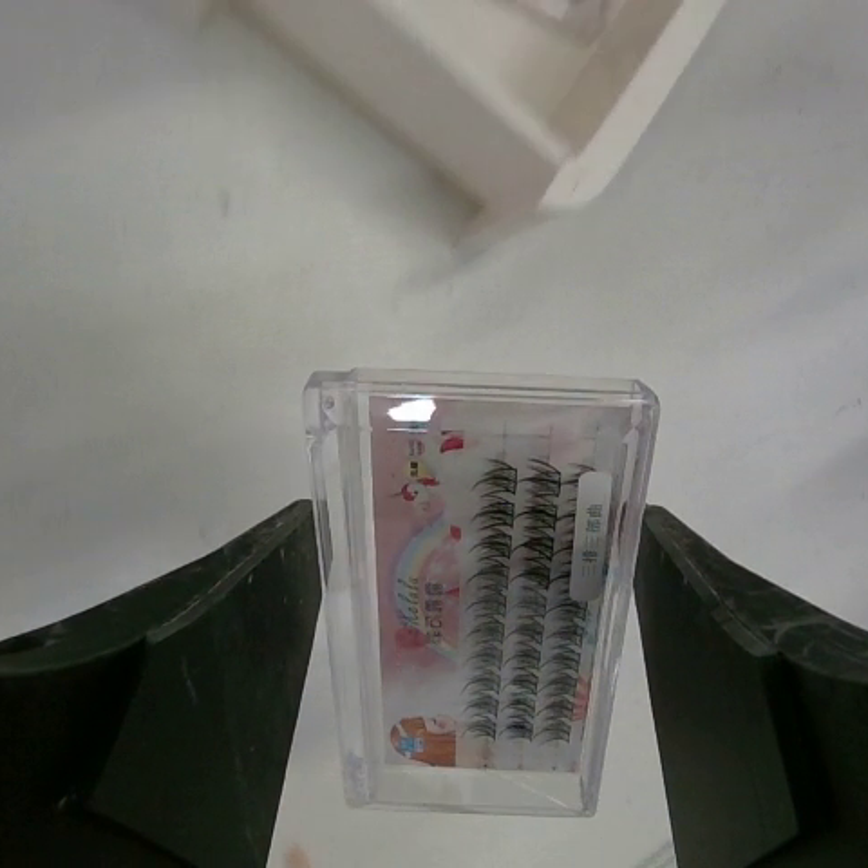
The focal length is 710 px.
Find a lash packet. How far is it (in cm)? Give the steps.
Position in the image: (478, 498)
Edges: (325, 587), (629, 599)
Size in the image = √((629 - 325)² + (599 - 587)²) = 304 px
Actual size ≈ 6.2 cm
Distance from the camera = focal length · actual size / size in the image = 710 · 6.2 / 304 = 14.5 cm
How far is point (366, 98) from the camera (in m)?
0.271
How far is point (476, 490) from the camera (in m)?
0.132
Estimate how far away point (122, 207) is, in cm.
24.6
